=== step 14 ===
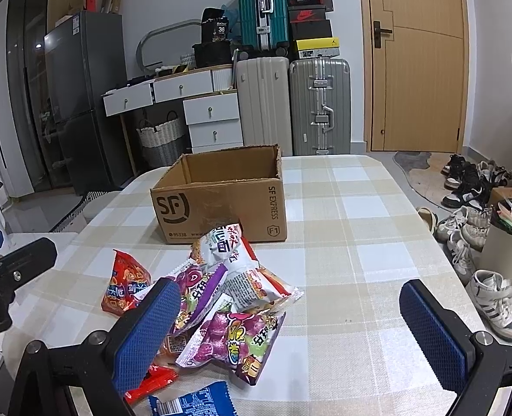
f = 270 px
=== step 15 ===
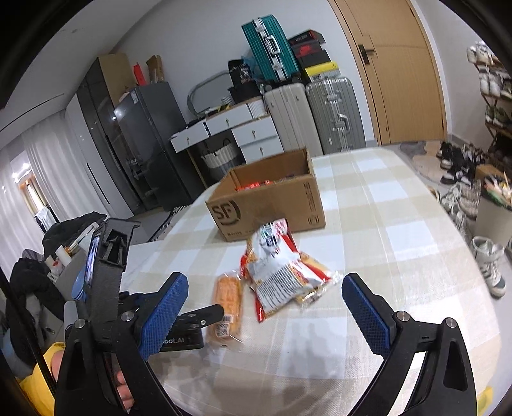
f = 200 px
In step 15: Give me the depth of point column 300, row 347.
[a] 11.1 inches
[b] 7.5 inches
b
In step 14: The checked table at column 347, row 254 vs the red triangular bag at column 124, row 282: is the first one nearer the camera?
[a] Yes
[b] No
b
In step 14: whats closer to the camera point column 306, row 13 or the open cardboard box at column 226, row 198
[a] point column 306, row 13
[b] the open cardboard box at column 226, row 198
b
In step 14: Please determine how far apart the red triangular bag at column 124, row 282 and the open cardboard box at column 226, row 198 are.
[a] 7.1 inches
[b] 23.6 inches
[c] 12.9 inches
a
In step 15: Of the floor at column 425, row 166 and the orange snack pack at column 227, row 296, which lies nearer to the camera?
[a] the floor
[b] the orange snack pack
b
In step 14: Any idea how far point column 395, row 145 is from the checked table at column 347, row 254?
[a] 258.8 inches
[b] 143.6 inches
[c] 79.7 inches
c
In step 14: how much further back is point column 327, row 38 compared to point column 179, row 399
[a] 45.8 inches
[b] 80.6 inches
a
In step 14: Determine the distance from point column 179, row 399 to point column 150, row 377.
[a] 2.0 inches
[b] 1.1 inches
a
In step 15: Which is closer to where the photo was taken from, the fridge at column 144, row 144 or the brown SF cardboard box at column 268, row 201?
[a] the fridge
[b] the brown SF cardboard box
b
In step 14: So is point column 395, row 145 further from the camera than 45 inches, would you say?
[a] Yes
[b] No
a
